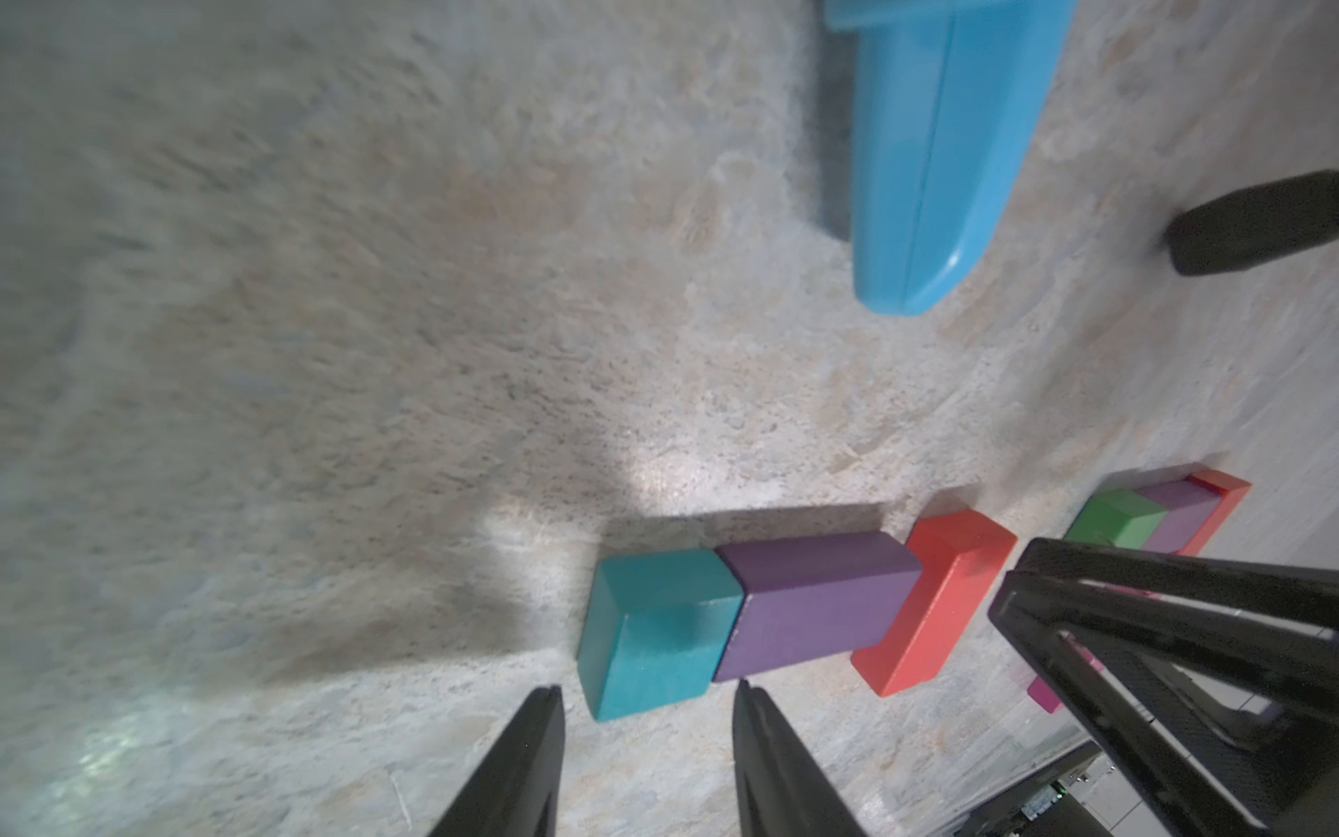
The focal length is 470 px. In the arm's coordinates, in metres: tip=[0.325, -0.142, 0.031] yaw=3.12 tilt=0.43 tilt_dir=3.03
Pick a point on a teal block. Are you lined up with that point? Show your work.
Teal block: pixel (667, 600)
Where the gripper would land: (644, 683)
Offset right in the image ≈ 0.006 m
Offset up in the image ≈ 0.019 m
Image right, in the arm's axes = (cos(yaw), sin(yaw)) = (cos(3.12), sin(3.12)) = (-1.000, 0.022)
Image up, in the arm's axes = (-sin(yaw), cos(yaw)) = (-0.022, -1.000)
Move = offset right * image right + offset up * image up = 0.006 * (-1.000, 0.022) + 0.019 * (-0.022, -1.000) = (-0.006, -0.019) m
Target = tip + move = (0.325, -0.142) + (-0.006, -0.019) = (0.319, -0.161) m
Distance to move = sqrt((-0.006)^2 + (-0.019)^2) = 0.01992 m
Lined up (within 0.02 m)? 0.01992 < 0.02, so yes
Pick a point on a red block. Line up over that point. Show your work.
Red block: pixel (959, 545)
Where the gripper would land: (644, 683)
Offset right in the image ≈ 0.097 m
Offset up in the image ≈ 0.001 m
Image right, in the arm's axes = (cos(yaw), sin(yaw)) = (cos(3.12), sin(3.12)) = (-1.000, 0.022)
Image up, in the arm's axes = (-sin(yaw), cos(yaw)) = (-0.022, -1.000)
Move = offset right * image right + offset up * image up = 0.097 * (-1.000, 0.022) + 0.001 * (-0.022, -1.000) = (-0.097, 0.001) m
Target = tip + move = (0.325, -0.142) + (-0.097, 0.001) = (0.228, -0.141) m
Distance to move = sqrt((-0.097)^2 + 0.001^2) = 0.097 m
Lined up before the move (within 0.02 m)? 0.097 >= 0.02, so no
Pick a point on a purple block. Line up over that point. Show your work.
Purple block: pixel (825, 588)
Where the gripper would land: (644, 683)
Offset right in the image ≈ 0.045 m
Offset up in the image ≈ 0.008 m
Image right, in the arm's axes = (cos(yaw), sin(yaw)) = (cos(3.12), sin(3.12)) = (-1.000, 0.022)
Image up, in the arm's axes = (-sin(yaw), cos(yaw)) = (-0.022, -1.000)
Move = offset right * image right + offset up * image up = 0.045 * (-1.000, 0.022) + 0.008 * (-0.022, -1.000) = (-0.045, -0.007) m
Target = tip + move = (0.325, -0.142) + (-0.045, -0.007) = (0.280, -0.149) m
Distance to move = sqrt((-0.045)^2 + (-0.007)^2) = 0.046 m
Lined up before the move (within 0.02 m)? 0.046 >= 0.02, so no
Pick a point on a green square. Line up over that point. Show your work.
Green square: pixel (1118, 518)
Where the gripper would land: (644, 683)
Offset right in the image ≈ 0.199 m
Offset up in the image ≈ -0.023 m (measured in the arm's xy plane; from this camera angle, the point appears above the landing spot)
Image right, in the arm's axes = (cos(yaw), sin(yaw)) = (cos(3.12), sin(3.12)) = (-1.000, 0.022)
Image up, in the arm's axes = (-sin(yaw), cos(yaw)) = (-0.022, -1.000)
Move = offset right * image right + offset up * image up = 0.199 * (-1.000, 0.022) + (-0.023) * (-0.022, -1.000) = (-0.198, 0.027) m
Target = tip + move = (0.325, -0.142) + (-0.198, 0.027) = (0.127, -0.115) m
Distance to move = sqrt((-0.198)^2 + 0.027^2) = 0.200 m
Lined up before the move (within 0.02 m)? 0.200 >= 0.02, so no
